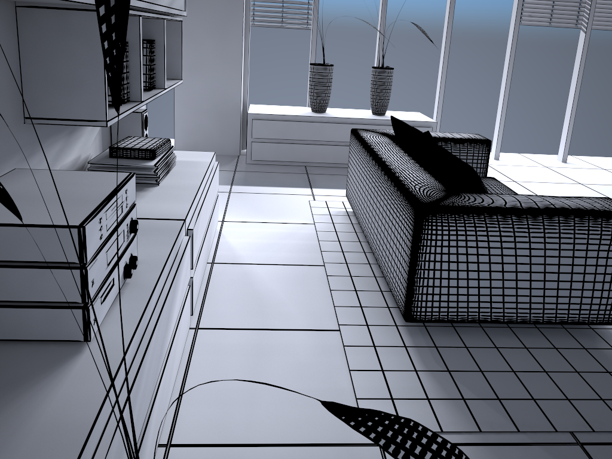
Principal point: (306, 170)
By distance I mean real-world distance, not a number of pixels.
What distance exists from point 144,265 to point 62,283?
1.45 ft

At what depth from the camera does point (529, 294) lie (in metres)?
2.06

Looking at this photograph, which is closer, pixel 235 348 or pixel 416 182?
pixel 235 348

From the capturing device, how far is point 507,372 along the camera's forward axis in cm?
189

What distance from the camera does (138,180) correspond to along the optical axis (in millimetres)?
2294

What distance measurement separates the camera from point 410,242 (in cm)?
200

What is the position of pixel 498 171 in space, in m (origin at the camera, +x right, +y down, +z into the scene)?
(1.79, 0.00, 4.91)

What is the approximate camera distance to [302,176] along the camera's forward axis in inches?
171

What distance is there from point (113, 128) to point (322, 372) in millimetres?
1742

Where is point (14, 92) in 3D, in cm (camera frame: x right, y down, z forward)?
(-97, -26, 175)

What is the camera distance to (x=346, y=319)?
2.18 m

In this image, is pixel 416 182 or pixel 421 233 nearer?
pixel 421 233

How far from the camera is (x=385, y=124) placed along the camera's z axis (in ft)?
15.2

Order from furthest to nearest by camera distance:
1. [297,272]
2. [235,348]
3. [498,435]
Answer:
[297,272]
[235,348]
[498,435]

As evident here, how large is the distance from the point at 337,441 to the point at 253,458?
0.25 metres

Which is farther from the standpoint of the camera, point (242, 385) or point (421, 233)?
point (421, 233)

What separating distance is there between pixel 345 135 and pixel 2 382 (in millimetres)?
3784

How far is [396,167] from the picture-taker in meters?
2.49

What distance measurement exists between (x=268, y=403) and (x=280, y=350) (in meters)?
0.29

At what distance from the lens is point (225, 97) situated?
4.79 metres

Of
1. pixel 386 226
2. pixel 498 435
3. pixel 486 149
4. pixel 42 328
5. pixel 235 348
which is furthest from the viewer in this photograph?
pixel 486 149

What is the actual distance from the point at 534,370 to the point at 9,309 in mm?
1714

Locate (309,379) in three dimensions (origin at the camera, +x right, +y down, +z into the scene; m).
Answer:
(0.01, 0.71, 1.79)
